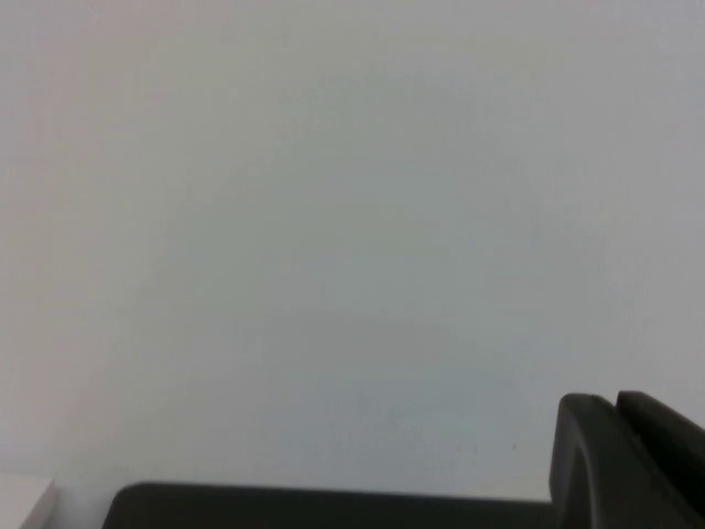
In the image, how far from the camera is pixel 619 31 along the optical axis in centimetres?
57.2

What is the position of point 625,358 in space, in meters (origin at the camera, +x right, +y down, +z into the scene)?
(0.264, 0.087, 0.660)

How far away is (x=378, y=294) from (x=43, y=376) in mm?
306

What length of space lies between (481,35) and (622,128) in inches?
5.98

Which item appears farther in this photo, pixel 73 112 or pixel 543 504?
pixel 543 504

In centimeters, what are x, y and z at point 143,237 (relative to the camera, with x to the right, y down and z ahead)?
(-18.2, -2.8, 57.8)

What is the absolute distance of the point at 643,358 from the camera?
2.173 feet

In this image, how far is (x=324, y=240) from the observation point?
60.1 centimetres

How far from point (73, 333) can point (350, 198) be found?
27.0 centimetres

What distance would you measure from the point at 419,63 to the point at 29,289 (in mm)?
382

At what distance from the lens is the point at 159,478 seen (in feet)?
2.079

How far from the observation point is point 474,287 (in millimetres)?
626

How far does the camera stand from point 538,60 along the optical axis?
573mm

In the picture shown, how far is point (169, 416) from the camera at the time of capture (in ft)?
2.036

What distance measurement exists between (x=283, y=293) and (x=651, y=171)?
35.1 centimetres

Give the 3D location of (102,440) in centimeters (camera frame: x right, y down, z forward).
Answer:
(-23.1, 15.6, 61.7)

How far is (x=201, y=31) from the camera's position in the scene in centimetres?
54.0

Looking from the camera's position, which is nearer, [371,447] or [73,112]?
[73,112]

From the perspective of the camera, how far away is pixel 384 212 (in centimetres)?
59.9

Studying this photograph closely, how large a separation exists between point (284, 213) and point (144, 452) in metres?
0.258
